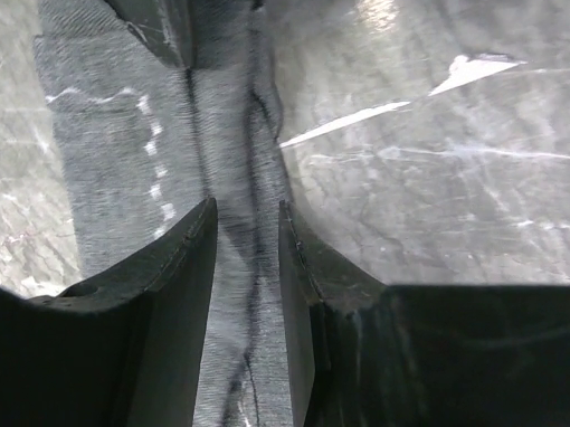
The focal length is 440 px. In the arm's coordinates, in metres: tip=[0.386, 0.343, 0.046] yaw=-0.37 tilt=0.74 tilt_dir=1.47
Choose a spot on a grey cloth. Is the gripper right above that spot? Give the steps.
Grey cloth: at (154, 138)
Going straight down, the gripper lands at: (258, 198)
Error right in the picture ~ -0.029 m
Error up in the picture ~ 0.025 m
Picture right, in the arm's axes = (cos(yaw), sin(yaw)) = (cos(-0.37), sin(-0.37)) = (0.932, -0.362)
Picture up, in the arm's axes = (-sin(yaw), cos(yaw)) = (0.362, 0.932)
Move = error right * picture right + error up * picture up = -0.029 * (0.932, -0.362) + 0.025 * (0.362, 0.932) = (-0.018, 0.034) m
New position = tip + move = (0.386, 0.343) + (-0.018, 0.034) = (0.368, 0.377) m
Distance to move = sqrt((-0.018)**2 + 0.034**2) = 0.038 m
Lined up (within 0.02 m)? 0.038 >= 0.02, so no
